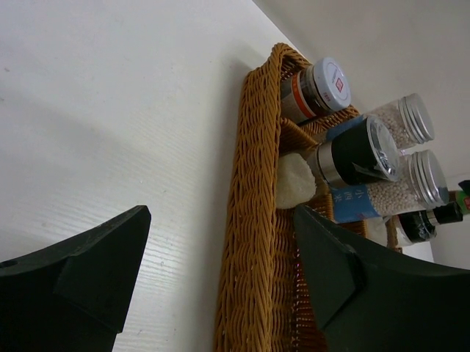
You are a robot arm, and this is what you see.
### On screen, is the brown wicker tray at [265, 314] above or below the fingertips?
In the frame, the brown wicker tray at [265, 314] is below the fingertips.

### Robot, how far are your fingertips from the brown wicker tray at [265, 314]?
The brown wicker tray at [265, 314] sits 104 mm from the gripper's fingertips.

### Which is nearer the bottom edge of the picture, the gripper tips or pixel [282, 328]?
Pixel [282, 328] is nearer the bottom of the picture than the gripper tips.

